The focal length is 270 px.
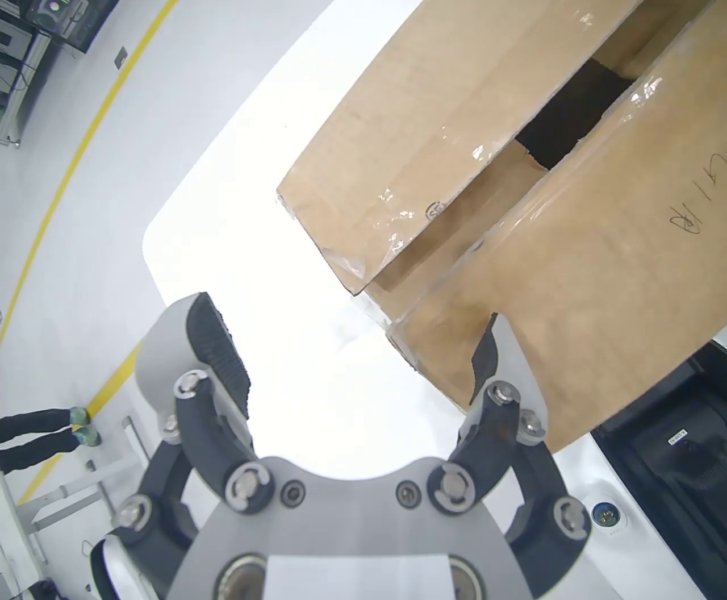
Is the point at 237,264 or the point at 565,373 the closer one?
the point at 565,373

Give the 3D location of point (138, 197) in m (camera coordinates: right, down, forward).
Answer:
(-1.183, -0.579, 1.424)

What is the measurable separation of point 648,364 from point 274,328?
1.253 feet

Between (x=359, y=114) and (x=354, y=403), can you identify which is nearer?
(x=359, y=114)

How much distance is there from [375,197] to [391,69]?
0.09 m

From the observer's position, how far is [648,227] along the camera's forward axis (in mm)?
118

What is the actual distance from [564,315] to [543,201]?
0.190 ft

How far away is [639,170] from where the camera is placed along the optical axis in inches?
4.53

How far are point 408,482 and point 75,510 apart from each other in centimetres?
269.0

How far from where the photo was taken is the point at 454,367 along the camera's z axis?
0.491ft

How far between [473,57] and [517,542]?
216 millimetres

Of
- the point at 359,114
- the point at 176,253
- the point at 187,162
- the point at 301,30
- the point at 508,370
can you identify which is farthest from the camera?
the point at 187,162

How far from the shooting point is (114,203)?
150.7cm

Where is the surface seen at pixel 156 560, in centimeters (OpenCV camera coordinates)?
(-4.7, 6.1, 5.8)

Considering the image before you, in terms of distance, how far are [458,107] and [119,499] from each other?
8.323 feet

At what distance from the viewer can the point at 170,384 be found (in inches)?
3.30

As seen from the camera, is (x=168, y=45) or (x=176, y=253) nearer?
(x=176, y=253)

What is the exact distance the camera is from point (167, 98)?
4.353 feet

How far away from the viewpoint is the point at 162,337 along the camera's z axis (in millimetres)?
85

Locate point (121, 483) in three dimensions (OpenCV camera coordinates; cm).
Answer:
(-146.5, 113.4, 157.8)

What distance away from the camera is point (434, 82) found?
0.15 meters

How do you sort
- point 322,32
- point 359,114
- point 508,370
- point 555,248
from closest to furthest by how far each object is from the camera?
point 508,370 < point 555,248 < point 359,114 < point 322,32

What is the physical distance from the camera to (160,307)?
1.38 m
